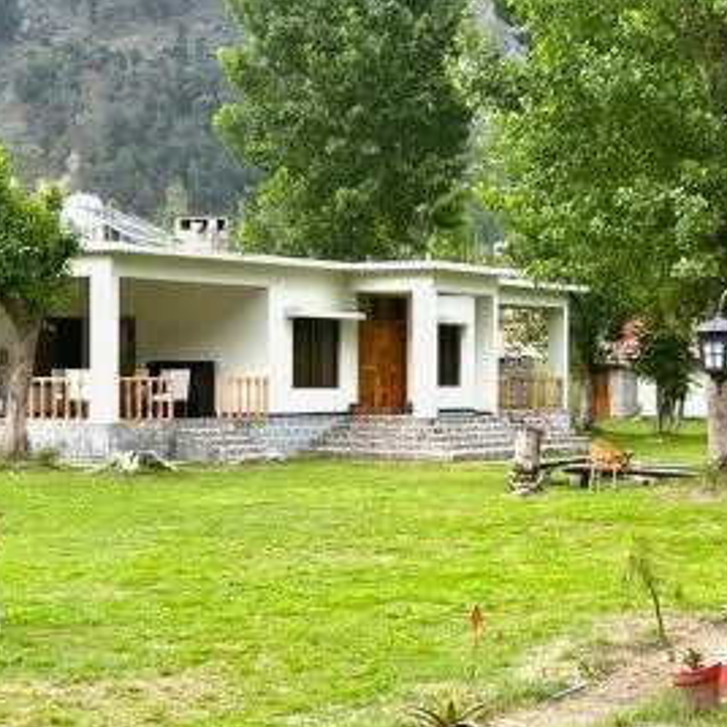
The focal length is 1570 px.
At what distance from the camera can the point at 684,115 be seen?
59.0 ft

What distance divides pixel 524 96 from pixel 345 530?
7.02 metres

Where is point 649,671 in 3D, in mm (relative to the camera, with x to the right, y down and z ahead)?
(1525, 1642, 8402)

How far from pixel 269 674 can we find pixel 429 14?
2676cm

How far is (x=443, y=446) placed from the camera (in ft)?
84.8

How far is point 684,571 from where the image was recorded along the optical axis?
12298 mm

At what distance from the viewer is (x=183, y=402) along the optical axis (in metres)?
27.7

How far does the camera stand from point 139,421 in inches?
933

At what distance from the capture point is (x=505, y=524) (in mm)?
15581

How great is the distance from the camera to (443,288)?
92.9 ft

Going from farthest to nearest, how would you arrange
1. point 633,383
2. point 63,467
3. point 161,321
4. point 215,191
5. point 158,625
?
point 215,191, point 633,383, point 161,321, point 63,467, point 158,625

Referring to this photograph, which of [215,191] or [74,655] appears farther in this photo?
[215,191]

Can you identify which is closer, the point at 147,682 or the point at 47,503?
the point at 147,682

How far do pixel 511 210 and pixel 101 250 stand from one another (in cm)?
681

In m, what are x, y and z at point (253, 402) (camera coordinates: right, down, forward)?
(-1.88, 0.67, 26.72)

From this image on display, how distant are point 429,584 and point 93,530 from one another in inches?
177

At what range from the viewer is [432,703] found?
7173 mm

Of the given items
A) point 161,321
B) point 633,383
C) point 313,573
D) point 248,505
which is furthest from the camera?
point 633,383

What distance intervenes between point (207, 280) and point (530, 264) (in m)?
6.82

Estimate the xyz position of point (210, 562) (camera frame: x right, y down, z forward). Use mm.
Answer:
(-1221, 1587, 12444)

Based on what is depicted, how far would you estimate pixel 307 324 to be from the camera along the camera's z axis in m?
28.2

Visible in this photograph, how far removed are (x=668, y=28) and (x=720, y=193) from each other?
258cm

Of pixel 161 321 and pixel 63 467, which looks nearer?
pixel 63 467
